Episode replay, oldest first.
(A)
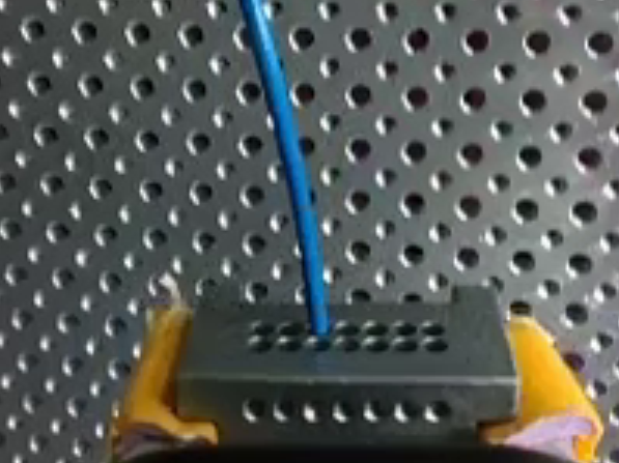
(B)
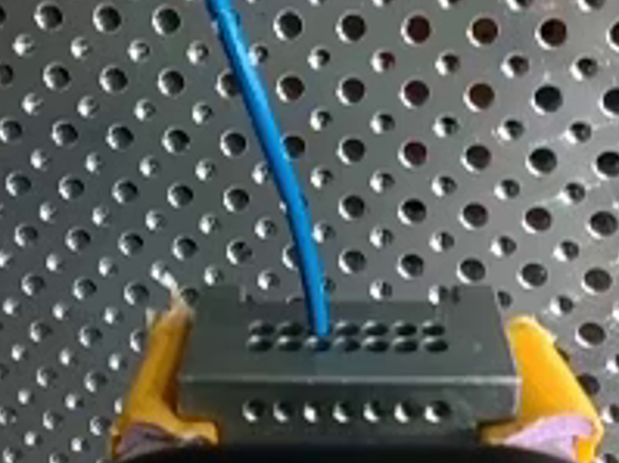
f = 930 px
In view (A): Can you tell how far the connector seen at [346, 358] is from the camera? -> Estimated at 110 mm.
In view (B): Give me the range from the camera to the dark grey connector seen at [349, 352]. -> Its depth is about 113 mm.
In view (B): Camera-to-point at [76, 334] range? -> The point at [76, 334] sits about 357 mm away.
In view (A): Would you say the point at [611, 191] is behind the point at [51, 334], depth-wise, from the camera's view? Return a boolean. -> false
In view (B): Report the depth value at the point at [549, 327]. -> About 313 mm from the camera.
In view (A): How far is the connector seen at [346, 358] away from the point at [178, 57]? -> Around 245 mm, point to point.
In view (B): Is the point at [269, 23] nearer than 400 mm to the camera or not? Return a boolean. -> true
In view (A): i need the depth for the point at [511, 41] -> About 311 mm from the camera.
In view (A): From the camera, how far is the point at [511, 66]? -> About 318 mm.
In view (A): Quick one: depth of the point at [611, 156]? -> About 319 mm from the camera.
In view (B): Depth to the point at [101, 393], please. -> 366 mm.
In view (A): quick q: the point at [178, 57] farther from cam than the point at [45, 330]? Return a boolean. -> false
